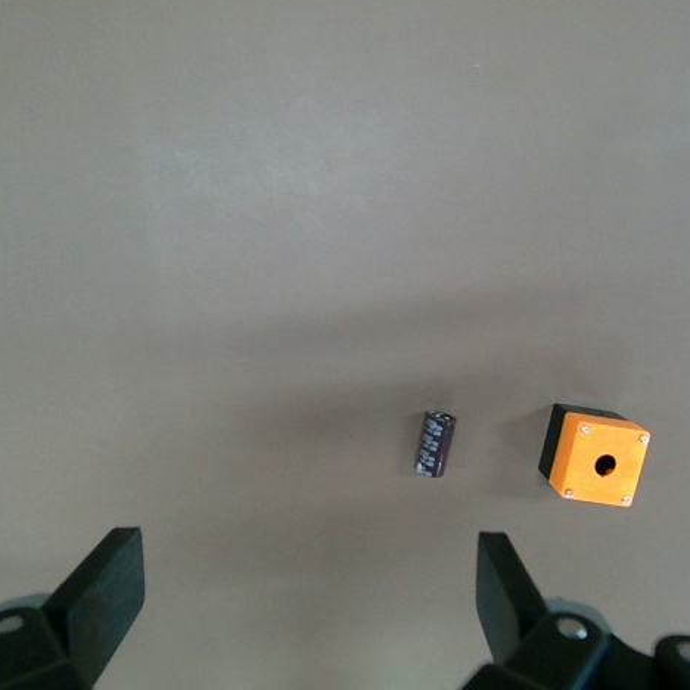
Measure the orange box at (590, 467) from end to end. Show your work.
Actual span ≈ 8.9 cm
Opposite edges: (583, 500), (604, 411)
Apparent span = sqrt((604 - 583)^2 + (500 - 411)^2) = 91 px
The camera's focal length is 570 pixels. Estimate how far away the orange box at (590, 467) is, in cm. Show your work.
Depth = focal length * actual span / apparent span = 570 * 8.9 / 91 = 55.7 cm
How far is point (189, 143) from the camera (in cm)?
53.2
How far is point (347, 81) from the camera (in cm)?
52.8
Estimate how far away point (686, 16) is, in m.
0.530
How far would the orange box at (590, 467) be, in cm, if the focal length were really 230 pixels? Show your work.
Depth = focal length * actual span / apparent span = 230 * 8.9 / 91 = 22.5 cm
